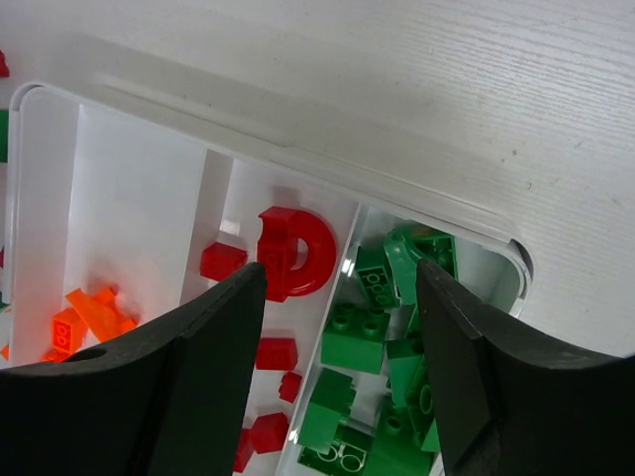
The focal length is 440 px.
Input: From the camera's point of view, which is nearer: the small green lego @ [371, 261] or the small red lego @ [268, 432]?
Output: small green lego
